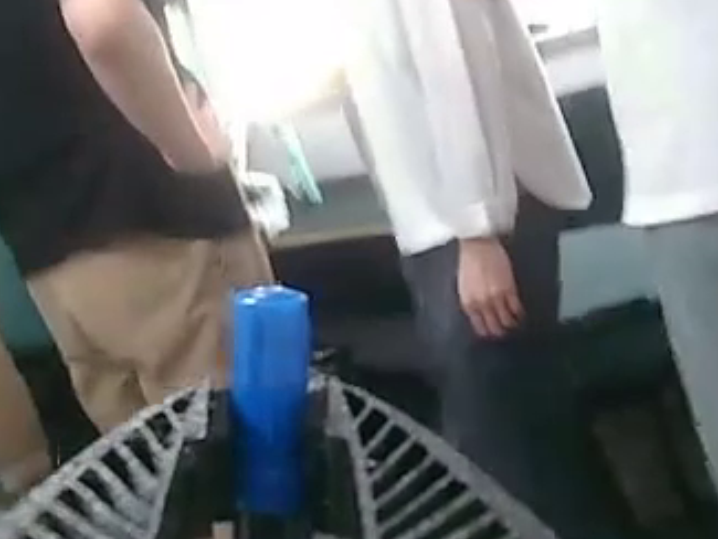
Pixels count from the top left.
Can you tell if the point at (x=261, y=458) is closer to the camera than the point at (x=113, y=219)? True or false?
true
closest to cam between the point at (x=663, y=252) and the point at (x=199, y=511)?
the point at (x=199, y=511)
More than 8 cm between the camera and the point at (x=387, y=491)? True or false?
true
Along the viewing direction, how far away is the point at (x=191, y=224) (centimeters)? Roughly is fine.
115 cm
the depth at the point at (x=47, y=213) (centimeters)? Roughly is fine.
115 cm
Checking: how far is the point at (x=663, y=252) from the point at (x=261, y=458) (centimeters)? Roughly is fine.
69 cm
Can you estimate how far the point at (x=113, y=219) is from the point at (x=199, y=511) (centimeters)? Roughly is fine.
105 cm
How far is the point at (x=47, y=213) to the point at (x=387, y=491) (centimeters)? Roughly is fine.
110 cm
